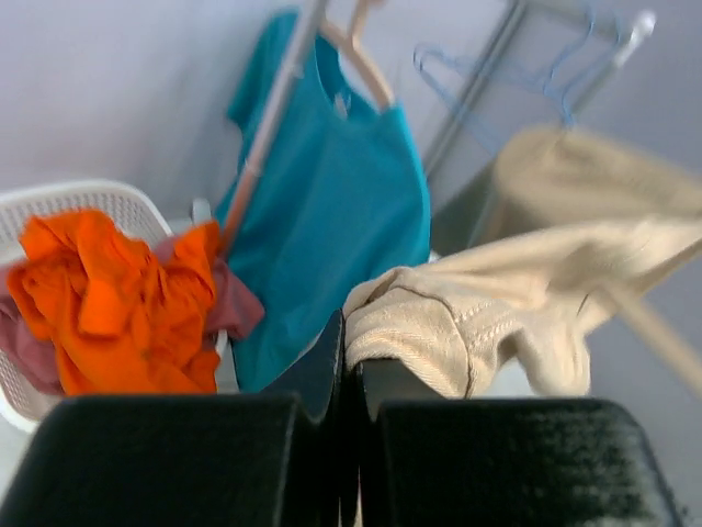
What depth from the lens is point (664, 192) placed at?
0.318 meters

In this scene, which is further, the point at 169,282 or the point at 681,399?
the point at 681,399

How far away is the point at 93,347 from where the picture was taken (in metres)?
0.426

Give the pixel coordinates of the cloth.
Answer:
(483, 306)

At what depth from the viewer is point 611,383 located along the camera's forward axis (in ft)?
2.517

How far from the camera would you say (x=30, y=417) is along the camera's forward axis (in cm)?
41.3

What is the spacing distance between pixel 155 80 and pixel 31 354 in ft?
1.195

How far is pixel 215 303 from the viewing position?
53.1cm

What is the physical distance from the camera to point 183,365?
46.9 centimetres

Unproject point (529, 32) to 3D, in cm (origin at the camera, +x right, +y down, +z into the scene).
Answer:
(31.9, -42.8, 77.5)

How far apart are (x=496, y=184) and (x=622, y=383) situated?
1.916 ft

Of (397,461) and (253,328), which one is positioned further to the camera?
(253,328)

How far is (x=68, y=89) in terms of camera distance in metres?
0.514

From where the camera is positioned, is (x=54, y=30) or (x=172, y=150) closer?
(x=54, y=30)

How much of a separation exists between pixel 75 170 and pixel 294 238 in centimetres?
34.4

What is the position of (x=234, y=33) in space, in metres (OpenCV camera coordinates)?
(-0.159, -0.307, 0.559)

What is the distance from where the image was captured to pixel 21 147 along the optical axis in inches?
21.18

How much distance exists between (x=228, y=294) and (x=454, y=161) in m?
0.640
